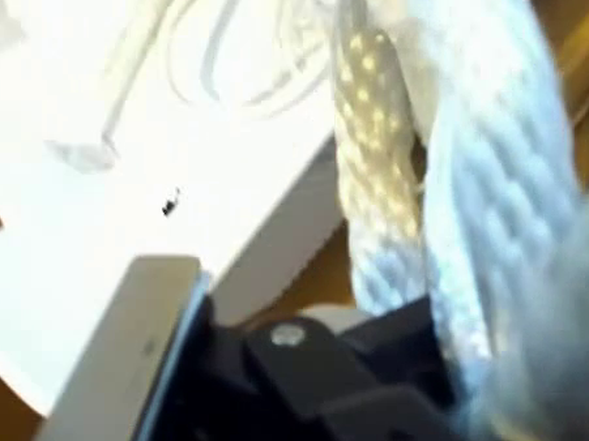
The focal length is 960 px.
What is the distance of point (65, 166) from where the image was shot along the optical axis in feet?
1.559

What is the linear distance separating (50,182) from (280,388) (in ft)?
1.170

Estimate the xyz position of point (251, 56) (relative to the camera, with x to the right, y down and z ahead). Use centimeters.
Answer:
(-2.0, -7.8, 45.2)

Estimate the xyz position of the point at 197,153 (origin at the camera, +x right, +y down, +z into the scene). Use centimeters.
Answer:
(-4.7, -3.3, 46.9)

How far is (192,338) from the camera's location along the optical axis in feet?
0.421

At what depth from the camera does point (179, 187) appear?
47.6cm

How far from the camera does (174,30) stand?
463 millimetres

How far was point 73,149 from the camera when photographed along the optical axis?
47.9 centimetres

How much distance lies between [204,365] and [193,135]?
352 millimetres

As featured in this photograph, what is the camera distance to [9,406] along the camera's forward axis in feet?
1.337

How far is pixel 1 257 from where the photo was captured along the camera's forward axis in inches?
14.48

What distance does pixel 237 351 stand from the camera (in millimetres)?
128

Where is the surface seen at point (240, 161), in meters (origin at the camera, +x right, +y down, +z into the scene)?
(-0.025, -0.029, 0.462)

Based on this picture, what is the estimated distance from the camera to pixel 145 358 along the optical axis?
0.118 metres
